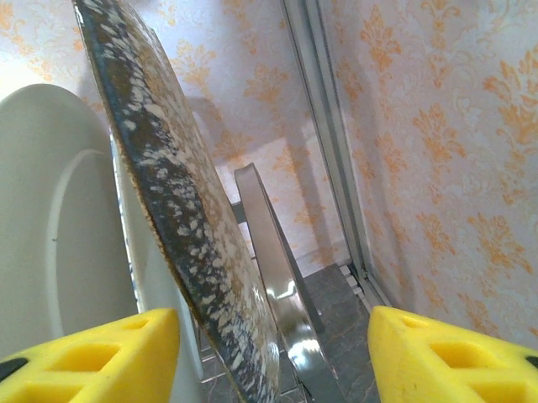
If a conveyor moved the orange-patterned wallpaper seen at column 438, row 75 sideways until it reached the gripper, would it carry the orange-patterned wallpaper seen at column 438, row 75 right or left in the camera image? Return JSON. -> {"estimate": "left"}
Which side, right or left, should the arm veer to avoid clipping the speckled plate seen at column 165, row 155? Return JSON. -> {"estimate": "right"}
